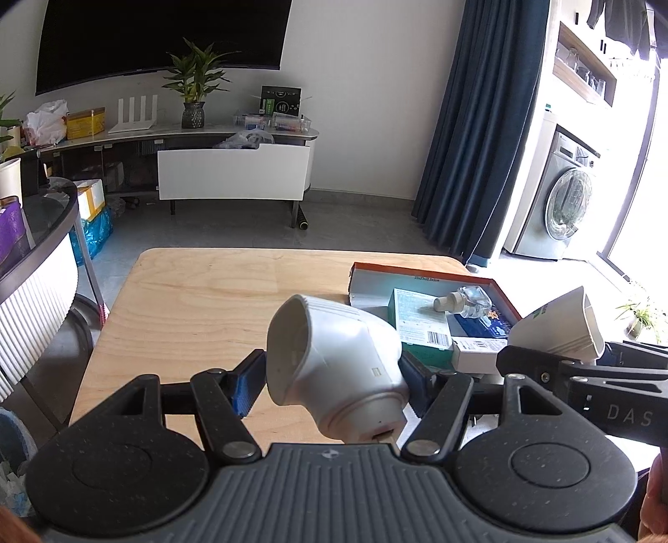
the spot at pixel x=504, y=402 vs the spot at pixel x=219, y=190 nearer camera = the spot at pixel x=504, y=402
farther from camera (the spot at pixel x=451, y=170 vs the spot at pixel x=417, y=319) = the spot at pixel x=451, y=170
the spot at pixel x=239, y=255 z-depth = 17.8 in
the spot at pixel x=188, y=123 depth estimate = 42.2 in
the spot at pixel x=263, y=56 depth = 42.9 in
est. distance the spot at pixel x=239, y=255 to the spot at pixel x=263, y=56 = 46.2 in
